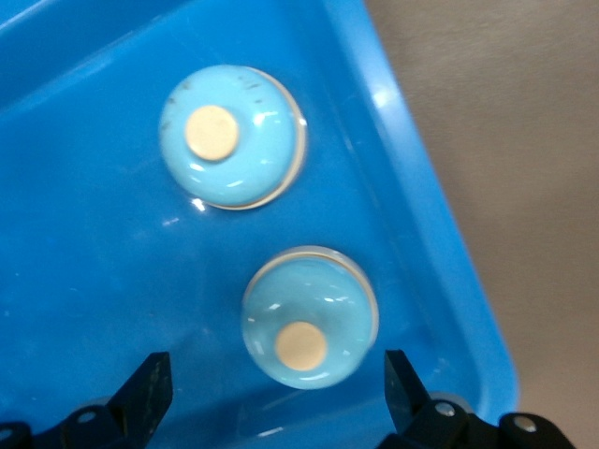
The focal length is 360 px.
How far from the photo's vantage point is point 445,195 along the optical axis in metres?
0.170

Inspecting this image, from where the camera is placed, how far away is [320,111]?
17.0 centimetres

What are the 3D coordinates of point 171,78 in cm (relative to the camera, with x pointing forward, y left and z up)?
(17.7, 6.4, 7.3)

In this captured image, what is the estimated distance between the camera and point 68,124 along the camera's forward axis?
0.609 ft

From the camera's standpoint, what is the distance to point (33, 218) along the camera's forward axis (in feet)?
0.641

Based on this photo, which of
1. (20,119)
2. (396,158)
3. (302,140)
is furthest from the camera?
(20,119)

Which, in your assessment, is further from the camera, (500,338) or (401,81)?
(401,81)

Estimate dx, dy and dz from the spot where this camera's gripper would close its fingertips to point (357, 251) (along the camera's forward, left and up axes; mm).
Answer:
(14, -38, 47)

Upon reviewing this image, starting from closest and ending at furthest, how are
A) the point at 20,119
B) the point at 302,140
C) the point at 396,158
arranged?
the point at 396,158 → the point at 302,140 → the point at 20,119

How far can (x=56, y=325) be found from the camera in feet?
0.667

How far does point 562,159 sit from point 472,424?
0.128 metres

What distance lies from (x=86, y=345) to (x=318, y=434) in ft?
0.452

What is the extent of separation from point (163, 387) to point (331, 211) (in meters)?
0.104

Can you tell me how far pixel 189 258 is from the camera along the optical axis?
0.619 feet

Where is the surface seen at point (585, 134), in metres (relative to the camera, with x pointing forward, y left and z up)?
(0.161, -0.127, 0.041)

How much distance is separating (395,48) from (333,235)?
3.59 inches

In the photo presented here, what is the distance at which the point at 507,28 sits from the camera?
159 mm

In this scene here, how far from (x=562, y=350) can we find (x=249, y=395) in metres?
0.160

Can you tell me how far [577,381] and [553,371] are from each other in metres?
0.012

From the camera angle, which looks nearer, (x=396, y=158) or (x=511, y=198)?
(x=396, y=158)

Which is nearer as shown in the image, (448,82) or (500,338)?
(500,338)

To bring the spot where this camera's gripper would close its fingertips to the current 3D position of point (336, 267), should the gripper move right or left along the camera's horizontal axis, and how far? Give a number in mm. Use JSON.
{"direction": "right", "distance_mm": 26}

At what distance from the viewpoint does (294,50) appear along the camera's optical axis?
0.551 ft

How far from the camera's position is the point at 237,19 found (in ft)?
0.555

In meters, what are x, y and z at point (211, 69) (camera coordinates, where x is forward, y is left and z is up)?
(0.142, 0.036, 0.062)

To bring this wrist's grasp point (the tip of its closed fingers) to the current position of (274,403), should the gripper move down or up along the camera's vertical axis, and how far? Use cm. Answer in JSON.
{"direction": "down", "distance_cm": 3.7}

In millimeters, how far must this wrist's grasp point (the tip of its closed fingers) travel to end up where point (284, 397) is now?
45
